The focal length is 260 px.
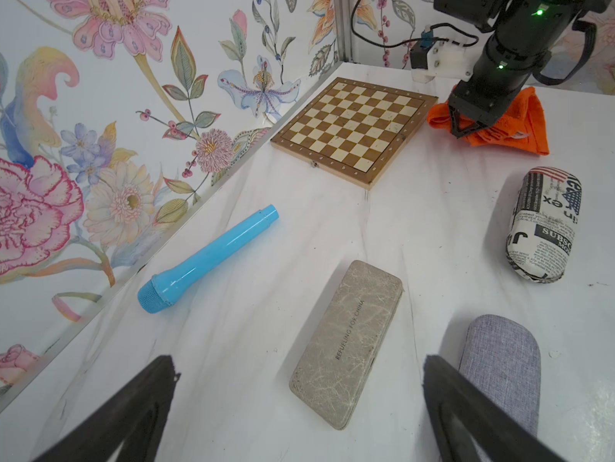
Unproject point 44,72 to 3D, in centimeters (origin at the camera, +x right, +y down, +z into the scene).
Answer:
(-32.5, -18.3, 30.3)

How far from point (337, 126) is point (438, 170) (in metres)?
0.203

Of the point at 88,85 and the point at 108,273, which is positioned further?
the point at 108,273

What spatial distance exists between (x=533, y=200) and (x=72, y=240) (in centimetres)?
64.2

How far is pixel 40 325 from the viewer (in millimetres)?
393

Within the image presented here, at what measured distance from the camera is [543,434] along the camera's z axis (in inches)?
9.66

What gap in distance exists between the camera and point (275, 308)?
13.96 inches

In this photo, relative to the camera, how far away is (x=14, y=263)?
1.127 ft

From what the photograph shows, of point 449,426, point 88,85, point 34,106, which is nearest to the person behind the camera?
point 449,426

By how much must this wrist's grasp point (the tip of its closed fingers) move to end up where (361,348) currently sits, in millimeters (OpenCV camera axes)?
(60, 67, 182)

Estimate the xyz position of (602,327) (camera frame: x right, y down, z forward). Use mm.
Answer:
(303, 93, 279)

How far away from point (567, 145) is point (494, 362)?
359 mm

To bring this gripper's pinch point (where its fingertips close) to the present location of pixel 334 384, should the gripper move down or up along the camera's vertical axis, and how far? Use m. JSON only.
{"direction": "down", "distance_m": 0.096}

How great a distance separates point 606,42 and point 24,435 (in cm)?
104.4

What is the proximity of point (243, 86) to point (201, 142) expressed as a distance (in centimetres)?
14.6

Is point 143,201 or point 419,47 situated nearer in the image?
point 419,47

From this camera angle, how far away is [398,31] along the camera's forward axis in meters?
0.615

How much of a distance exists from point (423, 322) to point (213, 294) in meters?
0.287

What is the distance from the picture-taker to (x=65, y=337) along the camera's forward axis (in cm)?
41.4

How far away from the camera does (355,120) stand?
51.0 cm

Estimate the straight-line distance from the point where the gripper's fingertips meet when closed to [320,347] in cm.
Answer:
20.4

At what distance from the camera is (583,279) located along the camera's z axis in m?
0.306

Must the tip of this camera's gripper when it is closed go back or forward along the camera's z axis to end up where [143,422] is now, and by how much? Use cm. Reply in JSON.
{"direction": "back", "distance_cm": 1.8}

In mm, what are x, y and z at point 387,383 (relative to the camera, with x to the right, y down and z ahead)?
(85, 154, 287)

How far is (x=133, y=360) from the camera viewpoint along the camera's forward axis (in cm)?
35.4

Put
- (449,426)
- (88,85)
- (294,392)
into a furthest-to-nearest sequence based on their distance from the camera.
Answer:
(88,85)
(294,392)
(449,426)
